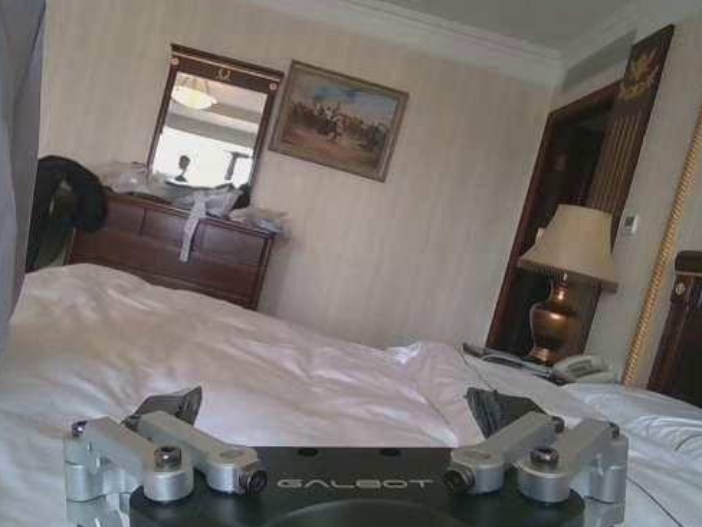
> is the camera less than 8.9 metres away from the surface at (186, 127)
yes
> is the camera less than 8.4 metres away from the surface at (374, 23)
yes
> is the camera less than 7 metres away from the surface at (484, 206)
yes
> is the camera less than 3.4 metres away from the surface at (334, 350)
yes
